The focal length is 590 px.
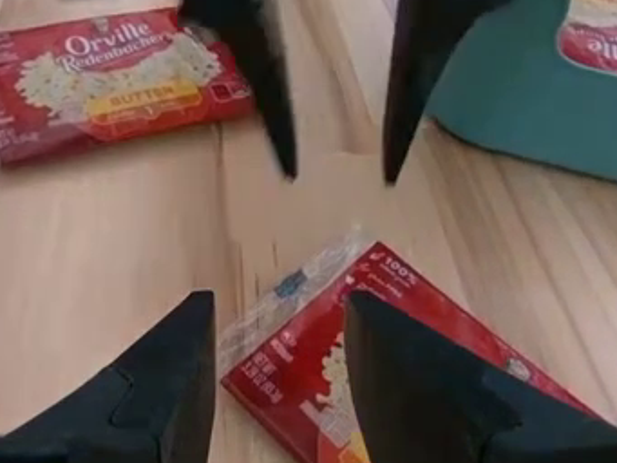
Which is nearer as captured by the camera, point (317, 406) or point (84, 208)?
point (317, 406)

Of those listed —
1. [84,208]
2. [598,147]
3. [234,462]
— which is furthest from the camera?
[598,147]

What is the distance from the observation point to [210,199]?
291 millimetres

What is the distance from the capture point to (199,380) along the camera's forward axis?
8.1 cm

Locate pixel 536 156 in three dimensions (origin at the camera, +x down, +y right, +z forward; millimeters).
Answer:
(-44, 131, 361)

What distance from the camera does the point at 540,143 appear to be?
1.154ft

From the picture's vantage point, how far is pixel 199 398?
0.269 ft

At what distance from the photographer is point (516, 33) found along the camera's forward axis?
0.989 feet

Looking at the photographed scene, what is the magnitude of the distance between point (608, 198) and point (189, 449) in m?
0.351

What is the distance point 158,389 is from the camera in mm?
66

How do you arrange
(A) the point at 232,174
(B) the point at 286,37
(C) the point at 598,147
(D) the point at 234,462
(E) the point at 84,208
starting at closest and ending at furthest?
(D) the point at 234,462
(E) the point at 84,208
(A) the point at 232,174
(C) the point at 598,147
(B) the point at 286,37

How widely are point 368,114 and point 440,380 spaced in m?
0.306

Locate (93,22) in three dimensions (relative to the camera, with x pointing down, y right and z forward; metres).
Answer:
(-0.126, -0.130, 0.337)

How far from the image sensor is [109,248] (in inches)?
10.18

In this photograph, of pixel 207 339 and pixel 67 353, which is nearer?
pixel 207 339

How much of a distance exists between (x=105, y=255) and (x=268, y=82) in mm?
110

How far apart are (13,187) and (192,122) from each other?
99 mm

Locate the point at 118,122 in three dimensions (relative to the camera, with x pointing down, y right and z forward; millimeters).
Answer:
(-57, -98, 292)

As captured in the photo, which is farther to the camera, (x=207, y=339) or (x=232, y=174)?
(x=232, y=174)

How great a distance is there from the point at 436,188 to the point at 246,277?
0.128m

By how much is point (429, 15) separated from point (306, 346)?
0.436ft

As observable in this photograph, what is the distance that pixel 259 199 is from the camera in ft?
0.982

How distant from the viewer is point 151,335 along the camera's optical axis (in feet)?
0.271
